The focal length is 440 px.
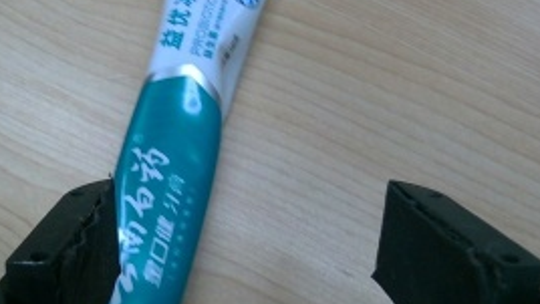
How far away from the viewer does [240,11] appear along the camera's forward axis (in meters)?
0.17

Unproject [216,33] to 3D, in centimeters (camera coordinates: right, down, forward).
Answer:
(-2.0, -4.4, 16.5)

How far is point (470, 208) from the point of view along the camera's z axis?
0.586ft

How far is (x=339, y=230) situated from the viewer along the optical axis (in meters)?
0.17

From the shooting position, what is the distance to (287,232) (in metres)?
0.17

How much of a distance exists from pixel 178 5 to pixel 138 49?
0.03 metres

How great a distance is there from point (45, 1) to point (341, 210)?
15.3 centimetres

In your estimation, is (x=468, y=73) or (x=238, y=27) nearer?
(x=238, y=27)

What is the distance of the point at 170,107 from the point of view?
0.495 ft

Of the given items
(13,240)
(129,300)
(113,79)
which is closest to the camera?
(129,300)

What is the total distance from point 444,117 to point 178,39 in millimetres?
111

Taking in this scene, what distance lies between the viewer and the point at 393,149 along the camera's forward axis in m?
0.18

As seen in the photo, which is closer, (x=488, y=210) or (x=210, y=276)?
(x=210, y=276)

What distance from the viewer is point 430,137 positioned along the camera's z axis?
18.6 cm

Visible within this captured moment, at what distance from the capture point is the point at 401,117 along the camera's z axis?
0.19 metres

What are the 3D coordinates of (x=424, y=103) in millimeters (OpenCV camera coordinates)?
(62, -19, 190)

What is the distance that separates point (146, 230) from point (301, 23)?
0.11m

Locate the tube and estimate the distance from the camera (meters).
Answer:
[178,172], 0.146 meters
